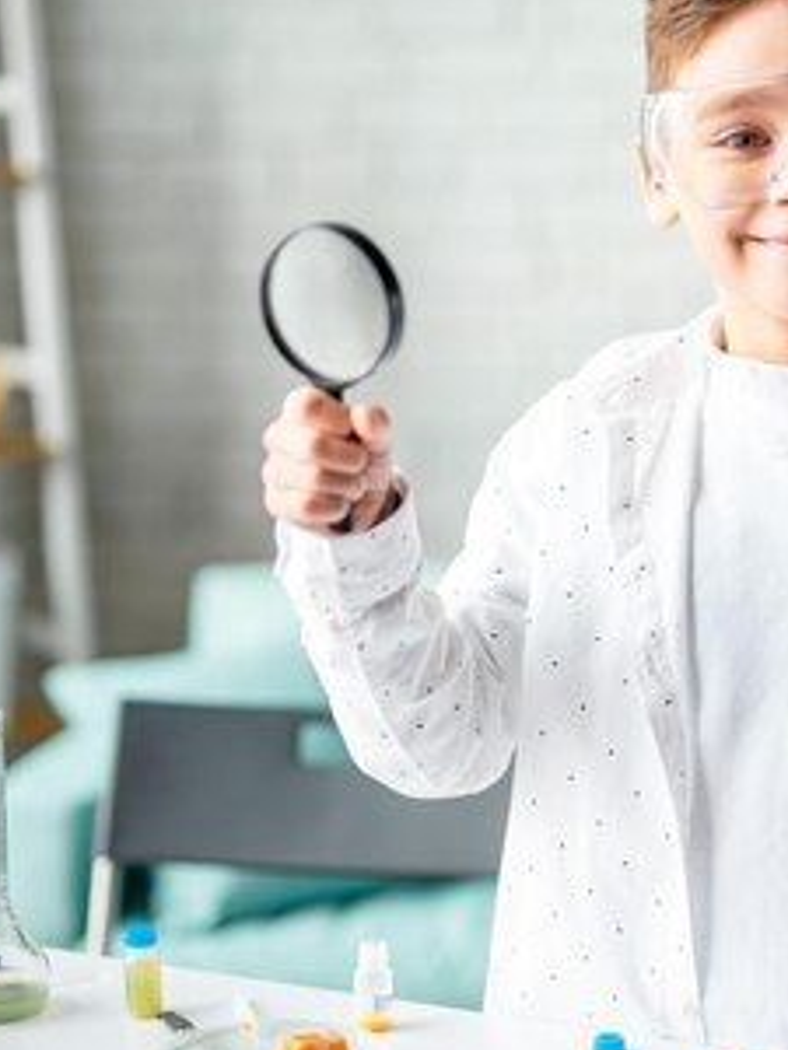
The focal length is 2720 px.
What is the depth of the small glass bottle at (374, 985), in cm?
171.4
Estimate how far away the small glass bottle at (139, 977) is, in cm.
174.4
